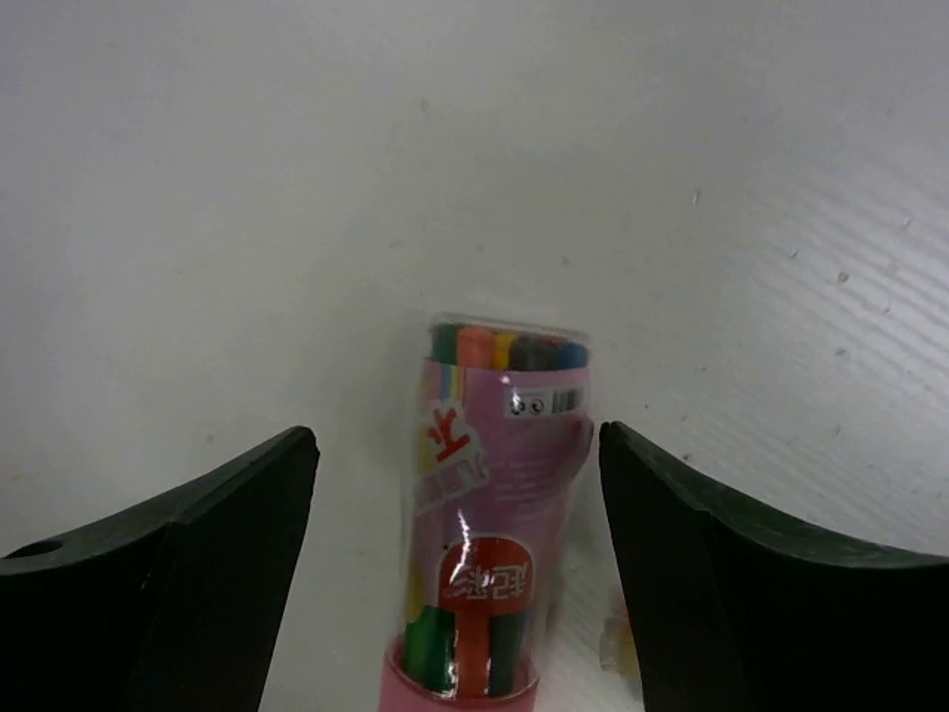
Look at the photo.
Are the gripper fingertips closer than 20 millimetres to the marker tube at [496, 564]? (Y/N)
N

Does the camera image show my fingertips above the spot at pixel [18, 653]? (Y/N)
Y

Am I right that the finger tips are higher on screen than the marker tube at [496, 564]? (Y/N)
Y

